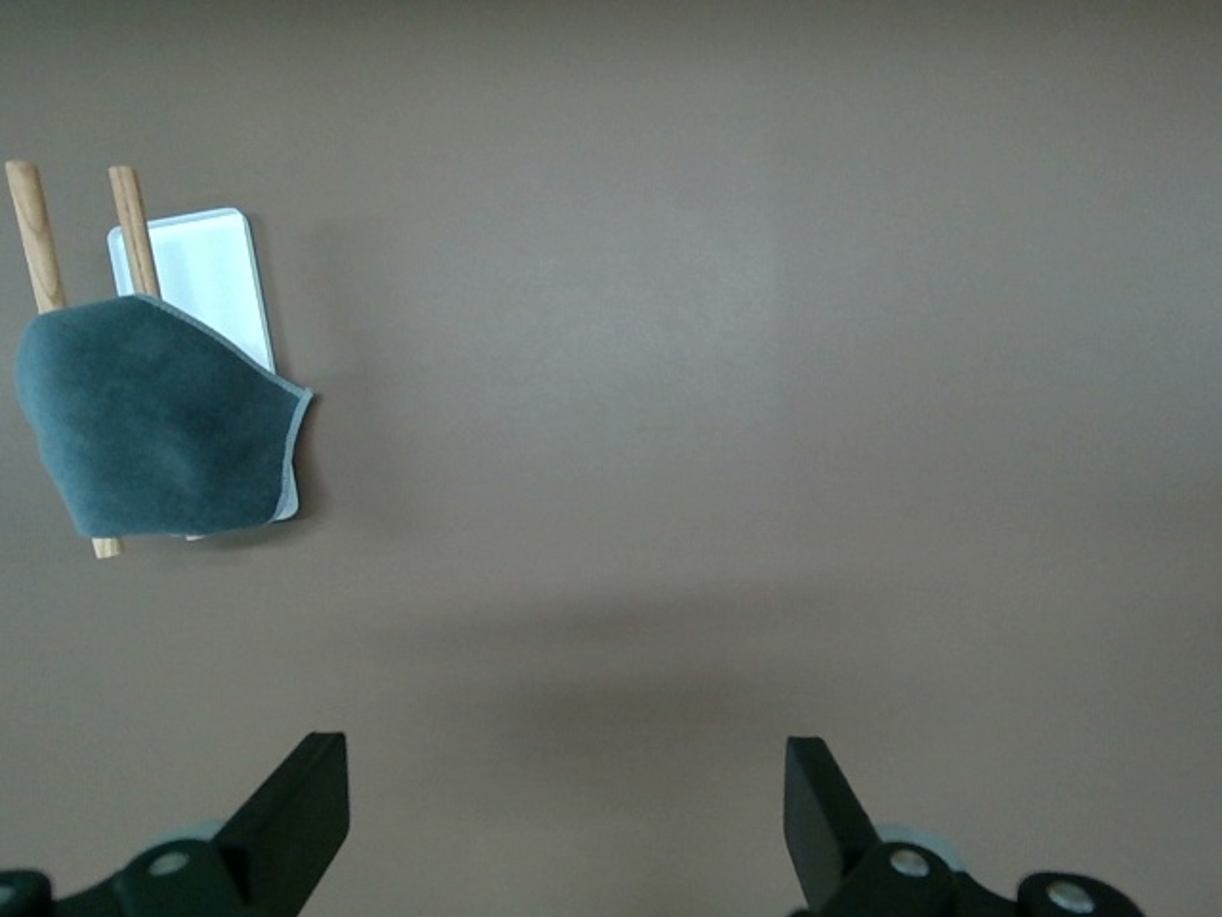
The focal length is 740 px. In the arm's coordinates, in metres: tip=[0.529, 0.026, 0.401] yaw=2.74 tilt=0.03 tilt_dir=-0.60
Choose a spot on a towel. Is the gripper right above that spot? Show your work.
Towel: at (163, 423)
Going straight down, the gripper lands at: (622, 505)
Gap right in the image ≈ -0.281 m
Gap up in the image ≈ 0.071 m
Image right, in the arm's axes = (cos(yaw), sin(yaw)) = (cos(2.74), sin(2.74)) = (-0.920, 0.391)
Image up, in the arm's axes = (-sin(yaw), cos(yaw)) = (-0.391, -0.920)
Move = gap right × image right + gap up × image up = -0.281 × (-0.920, 0.391) + 0.071 × (-0.391, -0.920) = (0.231, -0.175) m
New position = tip + move = (0.529, 0.026) + (0.231, -0.175) = (0.760, -0.149) m
Length of the move = √(0.231² + (-0.175)²) = 0.290 m
Lined up (within 0.02 m)? 0.290 ≥ 0.02, so no
